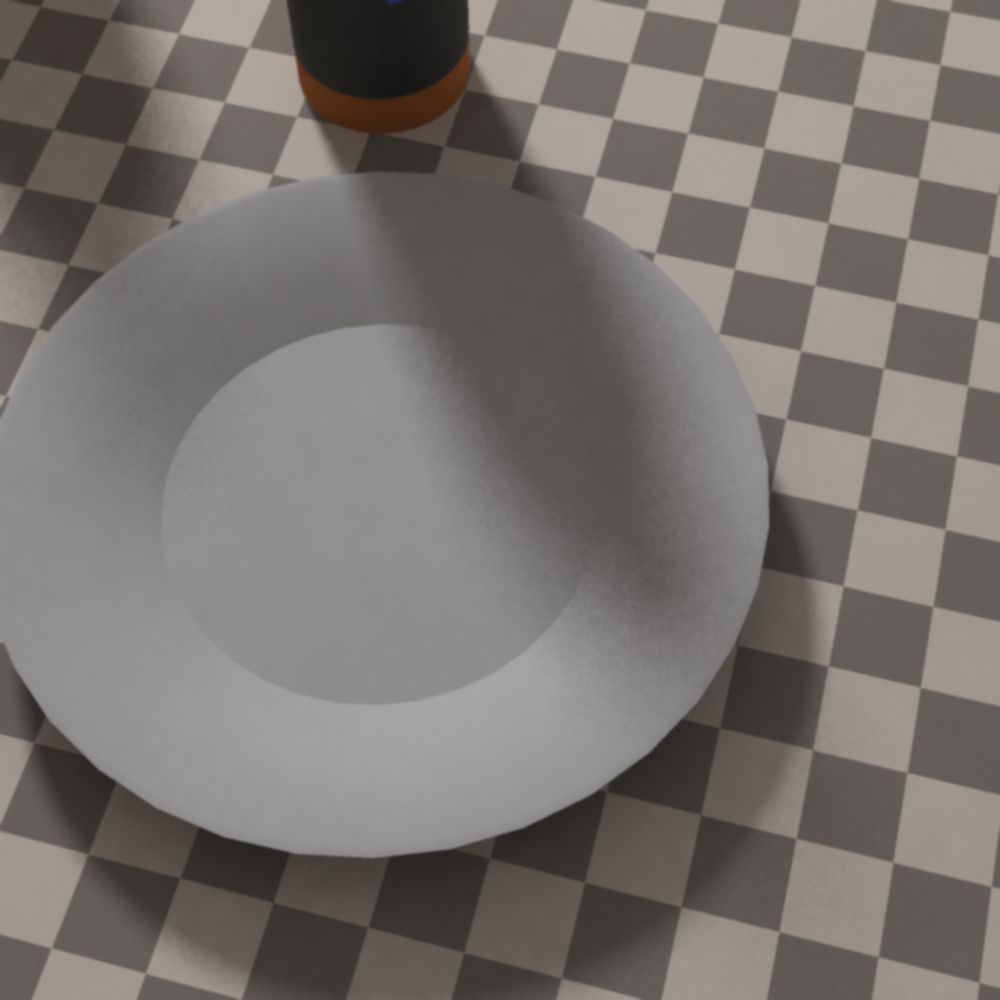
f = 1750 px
depth of the plate near [377, 514]
[a] 0.137 meters [b] 0.453 meters [c] 0.824 meters [d] 0.249 meters
-> b
i need the depth for the point at [576, 681]
[a] 0.423 meters [b] 1.482 meters [c] 0.791 meters
-> a
Work out how far the plate near [377, 514] is from the point at [498, 493].
[a] 0.004 meters [b] 0.008 meters [c] 0.016 meters [d] 0.032 meters
-> d
Kindly provide the distance between the point at [4, 411] and the point at [65, 784].
[a] 0.100 meters [b] 0.166 meters [c] 0.060 meters
-> a
